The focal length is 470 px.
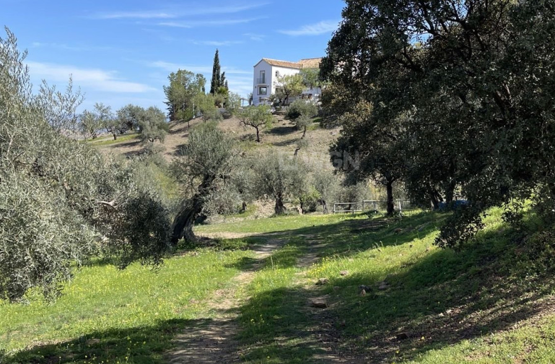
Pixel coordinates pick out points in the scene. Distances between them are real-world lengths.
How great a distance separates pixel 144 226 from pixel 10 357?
4.69 metres

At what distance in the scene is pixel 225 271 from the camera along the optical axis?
23.5 meters

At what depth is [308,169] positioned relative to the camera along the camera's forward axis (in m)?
75.0

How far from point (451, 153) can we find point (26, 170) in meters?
10.1

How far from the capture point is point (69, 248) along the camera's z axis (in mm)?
10025

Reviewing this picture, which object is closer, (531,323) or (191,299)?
(531,323)

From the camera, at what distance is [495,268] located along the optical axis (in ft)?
47.9

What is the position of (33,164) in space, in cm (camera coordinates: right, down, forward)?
(-519, -38, 1071)

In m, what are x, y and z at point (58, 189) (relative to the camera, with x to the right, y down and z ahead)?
(-4.83, 0.14, 11.07)

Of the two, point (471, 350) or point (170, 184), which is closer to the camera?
point (471, 350)

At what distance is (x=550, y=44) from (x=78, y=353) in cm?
1413

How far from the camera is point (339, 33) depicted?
14.1 metres

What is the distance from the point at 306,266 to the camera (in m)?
23.9

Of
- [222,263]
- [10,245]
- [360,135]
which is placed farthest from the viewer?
[360,135]

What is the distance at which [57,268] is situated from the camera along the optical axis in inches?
384

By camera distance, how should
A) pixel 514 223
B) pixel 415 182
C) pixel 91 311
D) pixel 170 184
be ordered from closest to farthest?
pixel 514 223
pixel 415 182
pixel 91 311
pixel 170 184

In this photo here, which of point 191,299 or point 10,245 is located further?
point 191,299

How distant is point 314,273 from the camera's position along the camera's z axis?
21.5m

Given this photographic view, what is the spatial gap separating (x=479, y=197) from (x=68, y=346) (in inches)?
473

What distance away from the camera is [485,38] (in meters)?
13.0

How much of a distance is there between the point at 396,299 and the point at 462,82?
7411mm

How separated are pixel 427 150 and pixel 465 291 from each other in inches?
174

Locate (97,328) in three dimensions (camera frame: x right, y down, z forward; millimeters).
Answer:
(-5602, 4587, 15763)
